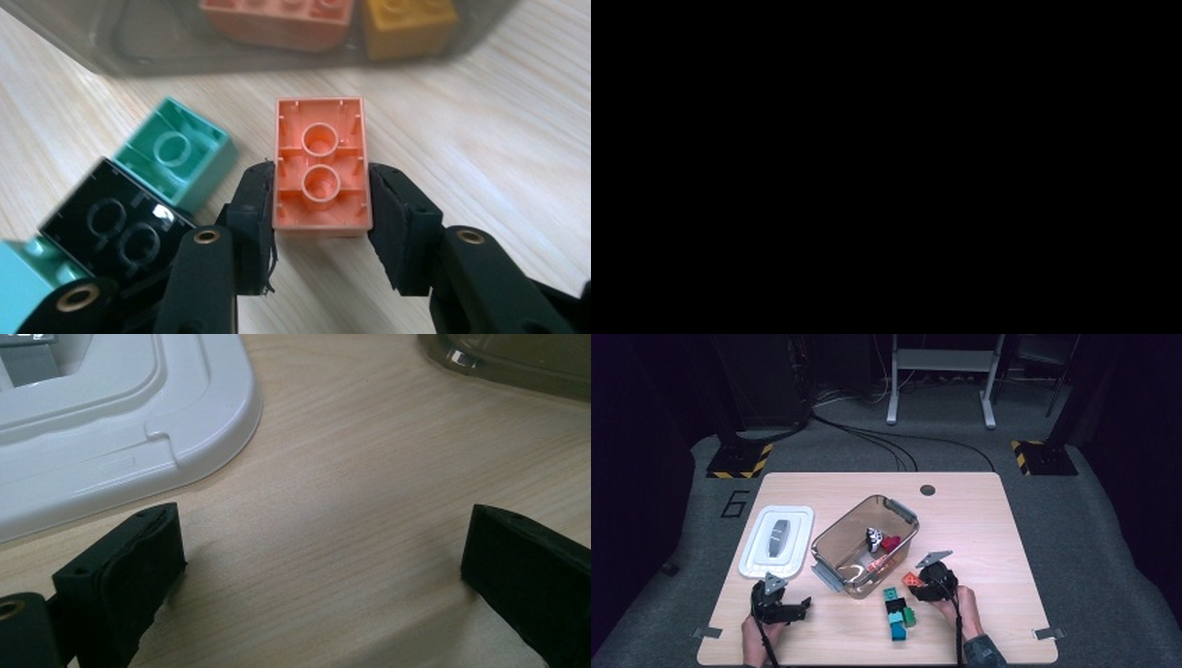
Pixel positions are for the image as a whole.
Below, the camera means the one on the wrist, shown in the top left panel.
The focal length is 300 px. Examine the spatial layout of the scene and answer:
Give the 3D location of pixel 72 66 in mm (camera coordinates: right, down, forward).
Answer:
(-115, -52, 155)

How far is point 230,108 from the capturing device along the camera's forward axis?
140 millimetres

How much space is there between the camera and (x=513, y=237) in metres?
0.114

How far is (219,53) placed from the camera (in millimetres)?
145

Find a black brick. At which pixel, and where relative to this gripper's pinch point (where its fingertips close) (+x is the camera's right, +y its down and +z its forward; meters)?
(116, 224), offset (-0.070, 0.013, -0.009)

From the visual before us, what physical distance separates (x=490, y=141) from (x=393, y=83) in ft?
0.156

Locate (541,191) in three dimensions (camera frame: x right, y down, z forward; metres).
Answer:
(0.097, 0.010, 0.119)

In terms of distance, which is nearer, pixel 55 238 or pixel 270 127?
pixel 55 238

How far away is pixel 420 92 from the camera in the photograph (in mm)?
137

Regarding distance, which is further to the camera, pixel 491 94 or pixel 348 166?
pixel 491 94

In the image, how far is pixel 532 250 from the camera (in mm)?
112

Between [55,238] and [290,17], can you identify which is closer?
[55,238]

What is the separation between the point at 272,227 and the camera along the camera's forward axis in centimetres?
8.5

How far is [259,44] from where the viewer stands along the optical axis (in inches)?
5.38

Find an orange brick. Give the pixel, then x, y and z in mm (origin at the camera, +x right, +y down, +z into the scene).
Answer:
[321, 139], at (9, -9, 102)

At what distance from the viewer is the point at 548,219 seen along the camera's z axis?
0.115 metres

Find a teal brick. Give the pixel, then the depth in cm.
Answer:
(176, 156), 11.7 cm

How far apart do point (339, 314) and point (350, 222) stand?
1.63 inches

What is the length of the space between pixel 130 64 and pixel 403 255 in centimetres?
14.9
